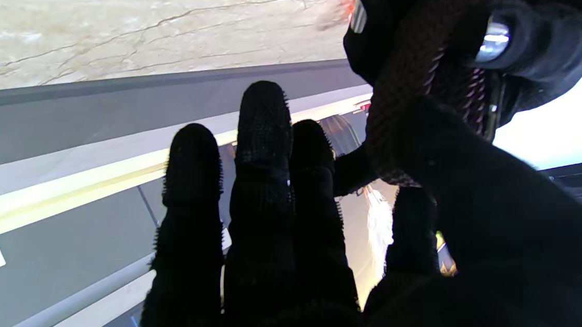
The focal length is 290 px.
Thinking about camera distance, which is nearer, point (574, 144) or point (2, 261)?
point (2, 261)

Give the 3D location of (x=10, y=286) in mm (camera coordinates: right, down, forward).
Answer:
(-272, 119, 288)

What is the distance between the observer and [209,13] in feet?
1.024

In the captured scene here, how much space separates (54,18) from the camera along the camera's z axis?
9.41 inches

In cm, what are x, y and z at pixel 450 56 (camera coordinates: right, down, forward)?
(6.1, -4.1, 10.4)

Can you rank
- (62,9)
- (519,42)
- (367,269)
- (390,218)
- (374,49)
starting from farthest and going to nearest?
(390,218)
(367,269)
(62,9)
(374,49)
(519,42)

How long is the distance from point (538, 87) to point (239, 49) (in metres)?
0.403

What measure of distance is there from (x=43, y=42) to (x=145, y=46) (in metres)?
0.095

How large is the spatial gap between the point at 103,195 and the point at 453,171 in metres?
0.396

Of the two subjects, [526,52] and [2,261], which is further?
[2,261]

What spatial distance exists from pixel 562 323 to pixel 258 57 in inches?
21.10

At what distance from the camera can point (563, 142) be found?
10.819ft

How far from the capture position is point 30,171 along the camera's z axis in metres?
0.322

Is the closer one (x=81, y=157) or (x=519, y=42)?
(x=519, y=42)

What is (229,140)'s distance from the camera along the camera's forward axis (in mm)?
488

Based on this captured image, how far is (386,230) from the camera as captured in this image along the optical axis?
2.289ft

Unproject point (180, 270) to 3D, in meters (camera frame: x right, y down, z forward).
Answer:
(-0.033, 0.032, 0.088)

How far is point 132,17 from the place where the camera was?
274 mm

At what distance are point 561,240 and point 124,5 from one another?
0.320 meters

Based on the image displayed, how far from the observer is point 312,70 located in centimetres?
69.8

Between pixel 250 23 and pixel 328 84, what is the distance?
385 millimetres

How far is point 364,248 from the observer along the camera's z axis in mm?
626

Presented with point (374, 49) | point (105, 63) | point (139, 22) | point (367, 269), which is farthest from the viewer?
point (367, 269)
